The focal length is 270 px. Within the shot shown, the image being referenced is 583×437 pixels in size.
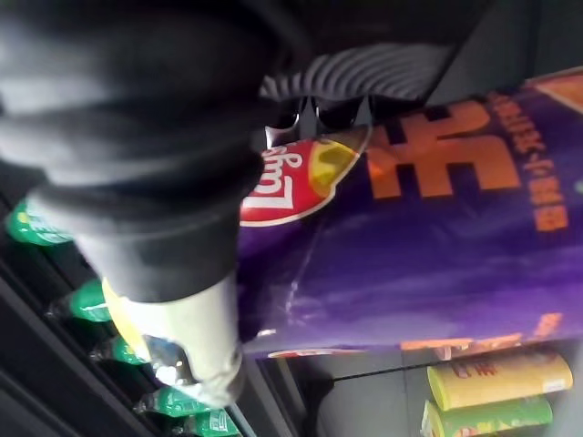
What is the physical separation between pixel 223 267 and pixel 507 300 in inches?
2.89

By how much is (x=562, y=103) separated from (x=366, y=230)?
2.53 inches

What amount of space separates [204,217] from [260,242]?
0.033m

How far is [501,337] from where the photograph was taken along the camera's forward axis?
7.7cm

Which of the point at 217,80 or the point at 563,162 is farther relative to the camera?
the point at 563,162

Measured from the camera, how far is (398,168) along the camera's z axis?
80mm

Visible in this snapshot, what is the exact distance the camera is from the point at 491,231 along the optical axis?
70 mm

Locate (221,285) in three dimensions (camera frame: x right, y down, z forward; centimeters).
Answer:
(-1.5, 1.3, 6.6)

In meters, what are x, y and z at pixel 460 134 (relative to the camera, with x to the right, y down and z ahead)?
(0.051, -0.027, 0.079)

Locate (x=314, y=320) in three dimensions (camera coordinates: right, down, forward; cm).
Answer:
(0.9, 2.7, 8.0)

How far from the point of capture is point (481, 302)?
0.237 feet

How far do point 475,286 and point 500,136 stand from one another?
42 millimetres

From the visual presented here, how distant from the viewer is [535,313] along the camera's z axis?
72 millimetres

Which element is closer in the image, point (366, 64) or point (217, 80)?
point (217, 80)

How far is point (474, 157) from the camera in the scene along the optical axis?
0.075 m

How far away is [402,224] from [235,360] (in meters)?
0.061

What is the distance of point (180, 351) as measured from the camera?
0.226 ft

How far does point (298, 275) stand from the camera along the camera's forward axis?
80 millimetres

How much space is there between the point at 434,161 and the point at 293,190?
41 millimetres

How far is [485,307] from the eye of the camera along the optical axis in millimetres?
73
